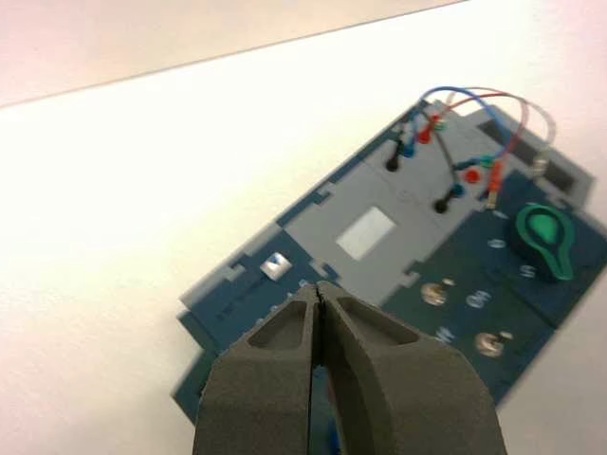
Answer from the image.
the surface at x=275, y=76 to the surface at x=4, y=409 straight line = 45.2 cm.
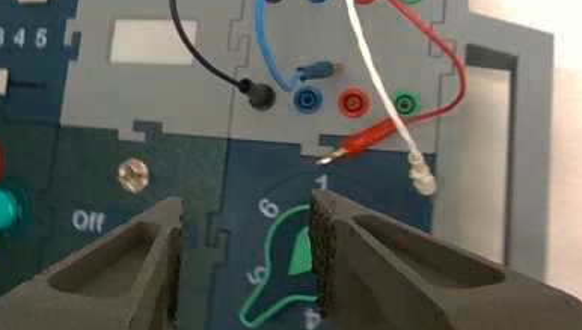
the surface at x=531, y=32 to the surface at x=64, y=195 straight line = 24.4 cm.
